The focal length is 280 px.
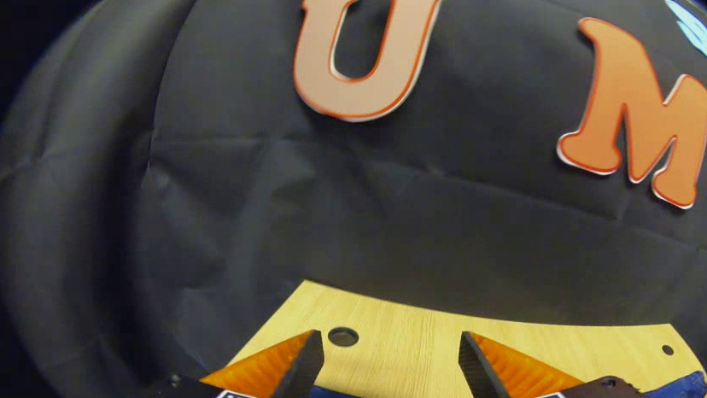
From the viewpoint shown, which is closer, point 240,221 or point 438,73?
point 438,73

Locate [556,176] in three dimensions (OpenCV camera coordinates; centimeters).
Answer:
(31.0, -4.9, 33.7)

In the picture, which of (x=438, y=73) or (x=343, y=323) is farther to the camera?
(x=343, y=323)

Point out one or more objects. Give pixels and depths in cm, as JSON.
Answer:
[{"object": "black cloth wall", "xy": [394, 208], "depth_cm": 47.2}, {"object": "table", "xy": [402, 353], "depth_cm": 42.4}]

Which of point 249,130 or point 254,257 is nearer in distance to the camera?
point 249,130

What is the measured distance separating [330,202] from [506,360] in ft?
1.478

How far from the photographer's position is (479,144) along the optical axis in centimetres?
37.1

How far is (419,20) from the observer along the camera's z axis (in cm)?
31.8

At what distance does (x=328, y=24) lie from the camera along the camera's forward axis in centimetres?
38.7

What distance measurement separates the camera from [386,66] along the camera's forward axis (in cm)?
37.2

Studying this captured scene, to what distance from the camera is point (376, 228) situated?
0.503 meters

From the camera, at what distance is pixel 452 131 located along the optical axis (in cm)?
38.0

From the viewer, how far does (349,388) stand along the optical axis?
0.335 m

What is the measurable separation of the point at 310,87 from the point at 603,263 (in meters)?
0.672

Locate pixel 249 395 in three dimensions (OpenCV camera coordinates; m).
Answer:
(-0.045, 0.083, 0.074)

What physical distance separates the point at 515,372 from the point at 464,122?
37.2cm

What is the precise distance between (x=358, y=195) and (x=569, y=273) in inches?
17.88

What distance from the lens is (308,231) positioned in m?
0.561
